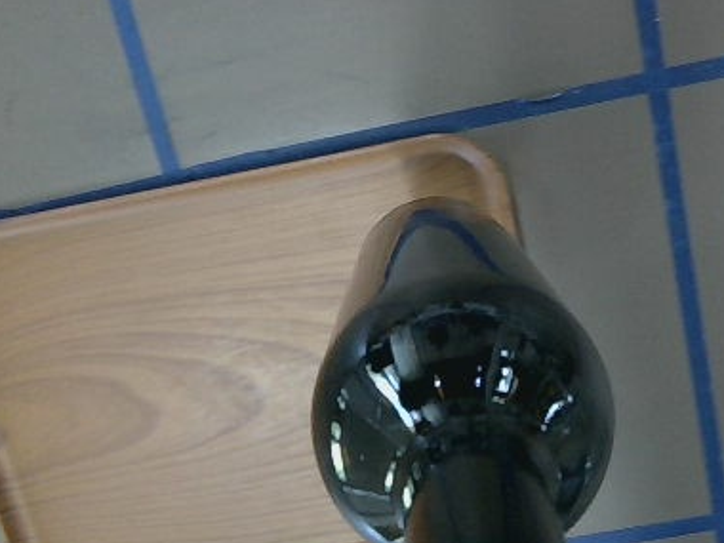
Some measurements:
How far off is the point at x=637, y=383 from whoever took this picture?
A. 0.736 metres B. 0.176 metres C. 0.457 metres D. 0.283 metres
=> C. 0.457 metres
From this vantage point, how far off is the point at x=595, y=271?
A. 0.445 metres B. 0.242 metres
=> A. 0.445 metres
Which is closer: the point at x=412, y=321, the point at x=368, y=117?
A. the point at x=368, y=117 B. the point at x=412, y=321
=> B. the point at x=412, y=321
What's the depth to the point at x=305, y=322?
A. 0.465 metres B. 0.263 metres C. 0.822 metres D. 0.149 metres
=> A. 0.465 metres
